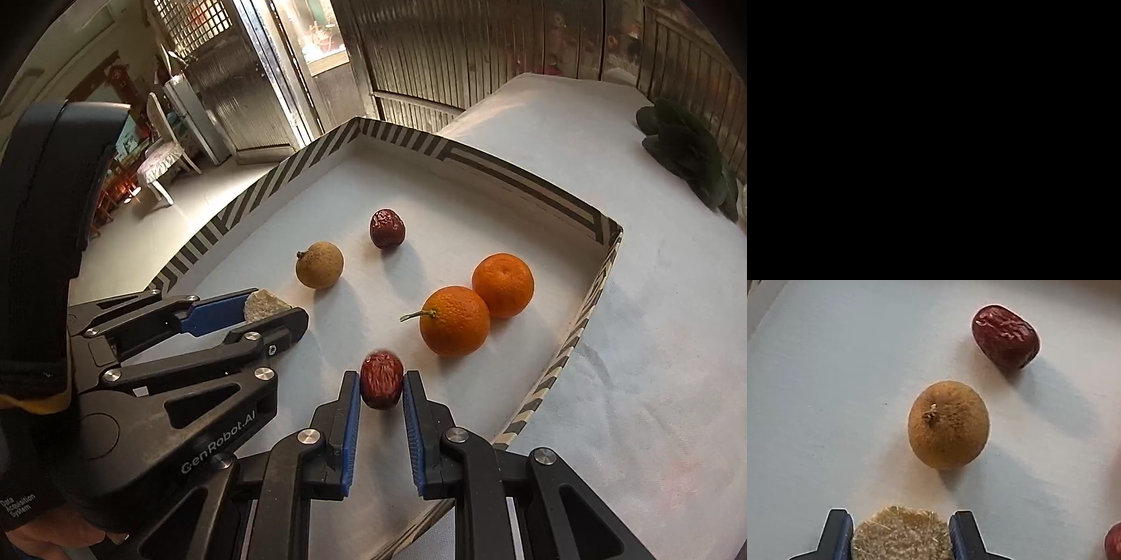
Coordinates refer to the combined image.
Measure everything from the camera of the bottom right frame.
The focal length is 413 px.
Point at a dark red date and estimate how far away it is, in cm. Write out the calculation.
Position in the image: (1004, 336)
Opposite edges: (978, 310), (1029, 361)
Size in the image = sqrt((1029 - 978)**2 + (361 - 310)**2) = 72 px
True size ~ 2.7 cm
Distance = focal length * true size / size in the image = 413 * 2.7 / 72 = 15.5 cm
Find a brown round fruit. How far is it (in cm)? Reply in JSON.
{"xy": [948, 425], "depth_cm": 11.9}
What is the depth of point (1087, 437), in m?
0.14
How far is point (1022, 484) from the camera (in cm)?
13.5
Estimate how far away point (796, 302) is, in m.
0.17
